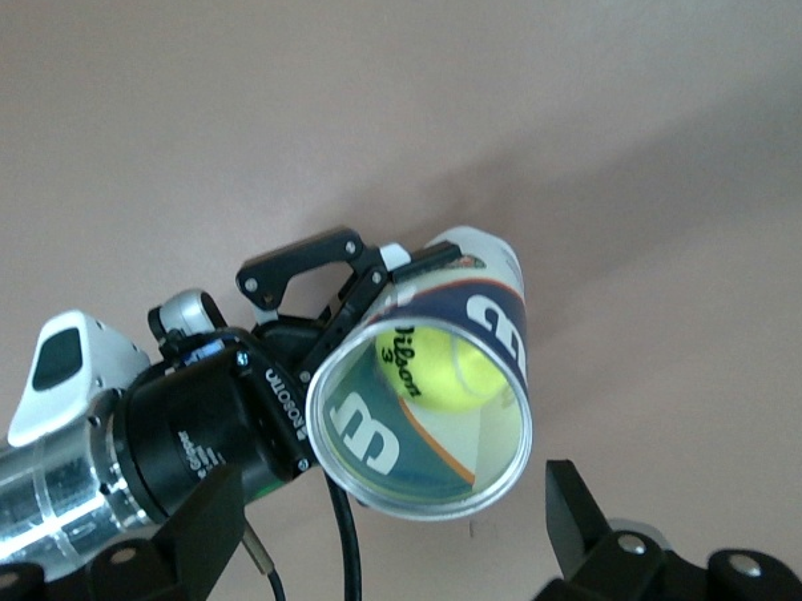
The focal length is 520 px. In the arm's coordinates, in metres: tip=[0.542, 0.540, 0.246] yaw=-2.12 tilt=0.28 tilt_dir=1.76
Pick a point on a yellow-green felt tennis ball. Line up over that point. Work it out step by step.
Yellow-green felt tennis ball: at (446, 367)
Where the gripper would land: (435, 371)
Gap right in the image ≈ 0.004 m
Gap up in the image ≈ 0.003 m
Image right, in the arm's axes = (cos(yaw), sin(yaw)) = (cos(-2.12), sin(-2.12)) = (-0.522, -0.853)
Image up, in the arm's axes = (-sin(yaw), cos(yaw)) = (0.853, -0.522)
Move = gap right × image right + gap up × image up = 0.004 × (-0.522, -0.853) + 0.003 × (0.853, -0.522) = (0.000, -0.005) m
New position = tip + move = (0.542, 0.540) + (0.000, -0.005) = (0.542, 0.535) m
Distance to move = √(0.000² + (-0.005)²) = 0.005 m
Lined up before moving (within 0.02 m)? 0.005 < 0.02, so yes
